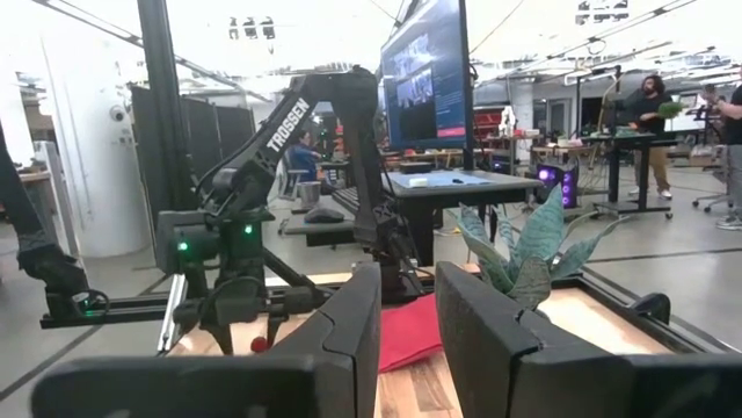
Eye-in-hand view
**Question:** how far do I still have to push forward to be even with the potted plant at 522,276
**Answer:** 27cm

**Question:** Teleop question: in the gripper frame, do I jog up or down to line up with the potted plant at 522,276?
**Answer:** down

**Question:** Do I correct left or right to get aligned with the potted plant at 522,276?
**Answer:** right

